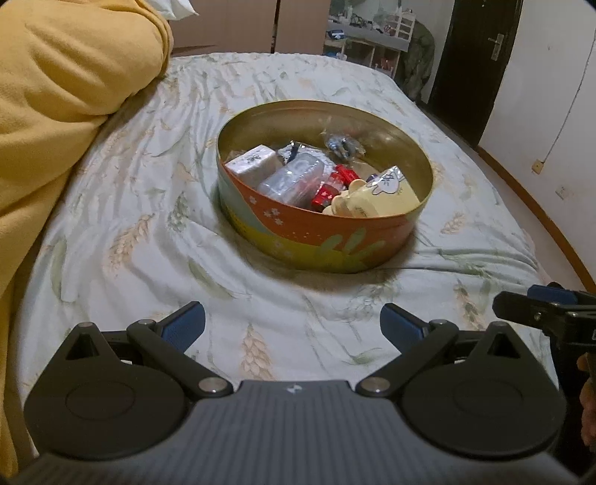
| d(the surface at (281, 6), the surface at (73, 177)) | 201.1 centimeters. |
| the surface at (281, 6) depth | 151.2 centimeters. |
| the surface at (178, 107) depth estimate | 50.4 centimeters. |
